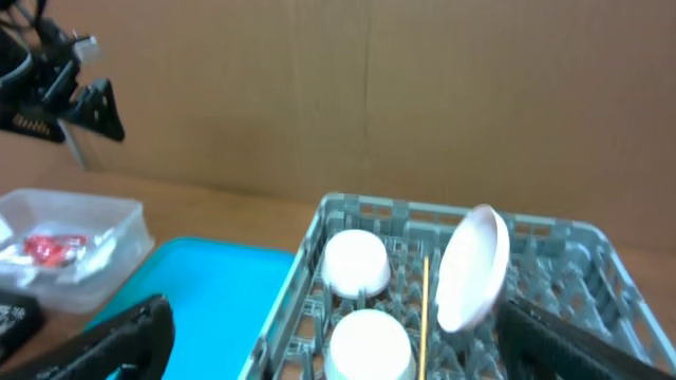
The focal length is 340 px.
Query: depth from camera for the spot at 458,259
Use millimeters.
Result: I'd estimate 559 mm.
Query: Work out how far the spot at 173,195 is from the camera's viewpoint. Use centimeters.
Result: It's about 88.8 cm away.
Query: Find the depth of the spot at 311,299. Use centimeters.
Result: About 57.0 cm.
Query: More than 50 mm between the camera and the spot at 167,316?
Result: Yes.
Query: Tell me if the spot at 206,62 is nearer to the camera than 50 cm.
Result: No.
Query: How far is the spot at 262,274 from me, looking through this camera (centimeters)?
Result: 64.8 cm, roughly.
